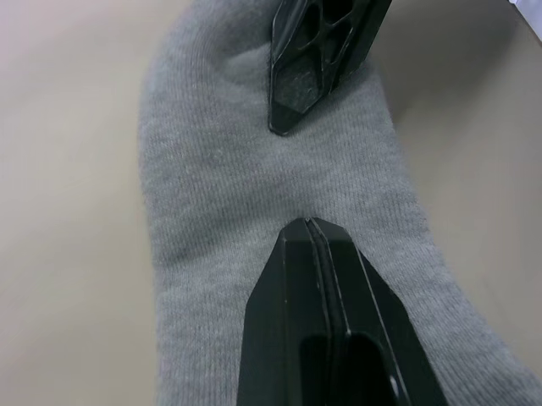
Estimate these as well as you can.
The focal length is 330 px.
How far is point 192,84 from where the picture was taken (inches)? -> 4.0 in
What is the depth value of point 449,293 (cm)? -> 8.1 cm
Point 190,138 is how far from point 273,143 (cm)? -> 2.5 cm
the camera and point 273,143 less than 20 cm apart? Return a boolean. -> true
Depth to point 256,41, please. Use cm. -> 10.9 cm
